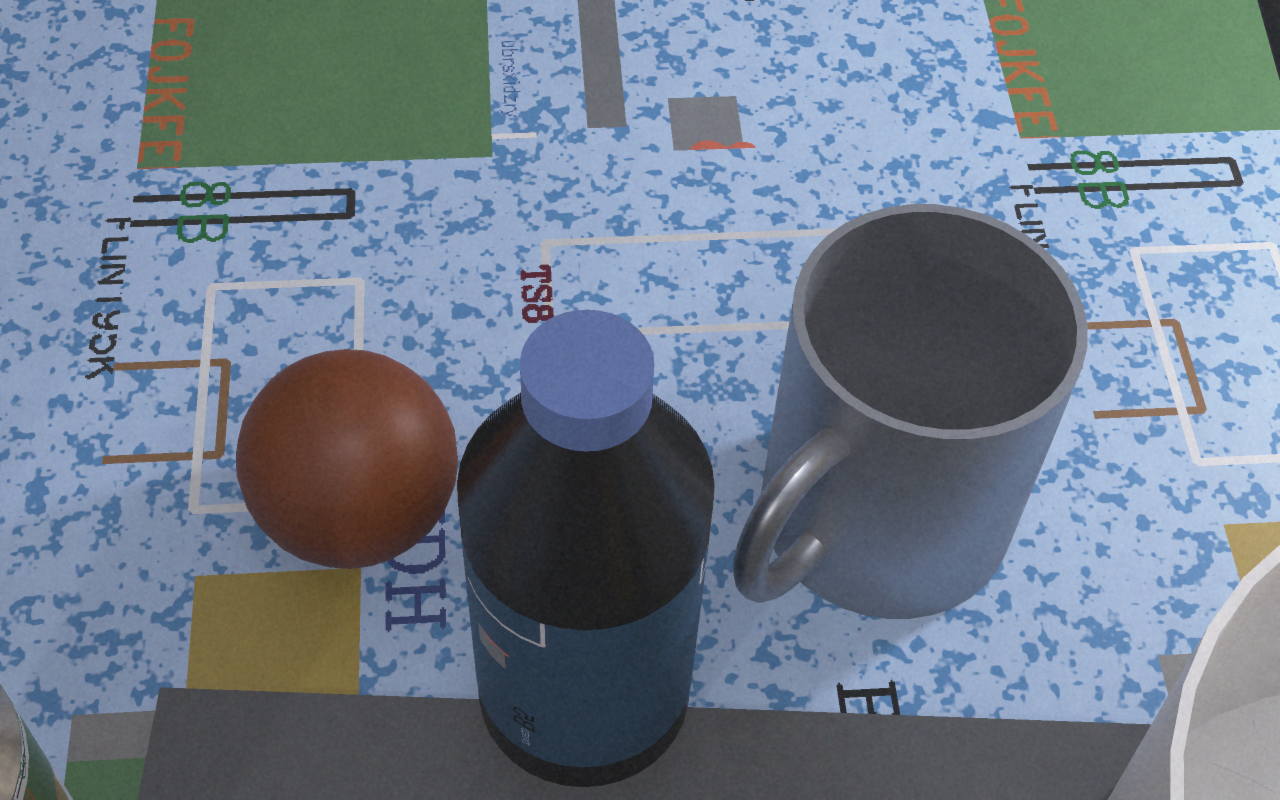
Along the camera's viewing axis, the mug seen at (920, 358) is 56.2 cm out.
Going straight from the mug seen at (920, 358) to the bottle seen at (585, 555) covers 19.2 cm.
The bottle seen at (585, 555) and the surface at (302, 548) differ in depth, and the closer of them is the bottle seen at (585, 555).
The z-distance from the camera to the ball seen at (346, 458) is 49.9 cm.
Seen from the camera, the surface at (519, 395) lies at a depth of 42.1 cm.
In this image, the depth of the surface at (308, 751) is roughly 51.2 cm.
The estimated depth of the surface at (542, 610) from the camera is 42.1 cm.
